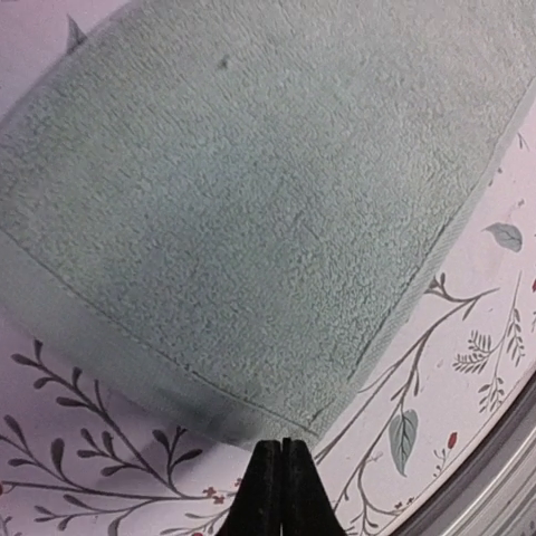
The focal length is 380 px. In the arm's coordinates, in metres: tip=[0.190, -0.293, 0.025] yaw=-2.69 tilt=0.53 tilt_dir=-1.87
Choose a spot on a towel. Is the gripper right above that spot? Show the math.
Towel: pixel (214, 211)
Where the gripper would land: (257, 423)
Error right in the picture ≈ -0.012 m
Error up in the picture ≈ 0.066 m
Picture right, in the arm's axes = (cos(yaw), sin(yaw)) = (cos(-2.69), sin(-2.69)) = (-0.900, -0.436)
Picture up, in the arm's axes = (-sin(yaw), cos(yaw)) = (0.436, -0.900)
Move = error right × picture right + error up × picture up = -0.012 × (-0.900, -0.436) + 0.066 × (0.436, -0.900) = (0.040, -0.054) m
New position = tip + move = (0.190, -0.293) + (0.040, -0.054) = (0.230, -0.347) m
Length of the move = √(0.040² + (-0.054)²) = 0.067 m
Lined up (within 0.02 m)? 0.067 ≥ 0.02, so no
